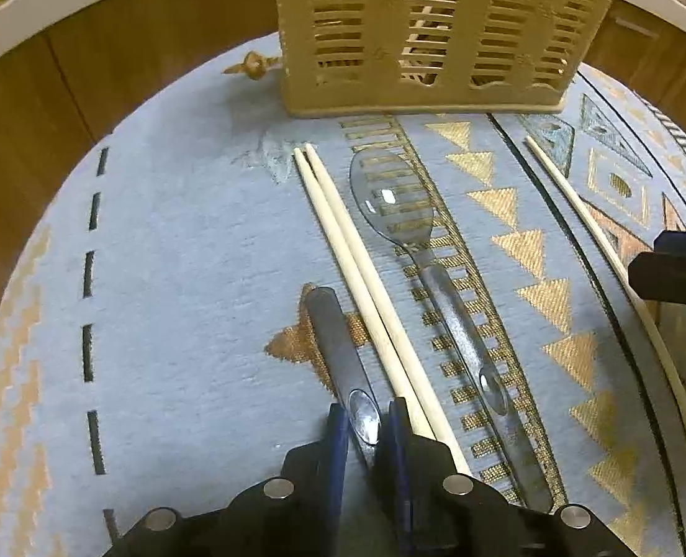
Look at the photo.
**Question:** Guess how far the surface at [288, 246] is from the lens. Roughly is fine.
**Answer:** about 16 cm

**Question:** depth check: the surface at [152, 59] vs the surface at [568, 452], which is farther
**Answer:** the surface at [152, 59]

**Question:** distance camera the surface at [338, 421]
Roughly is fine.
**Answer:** about 11 cm

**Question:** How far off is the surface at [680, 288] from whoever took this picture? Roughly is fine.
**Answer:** about 10 cm

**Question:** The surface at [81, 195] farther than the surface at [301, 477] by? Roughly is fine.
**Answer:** about 10 cm

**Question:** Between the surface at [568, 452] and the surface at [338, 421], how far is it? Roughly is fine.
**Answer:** about 9 cm

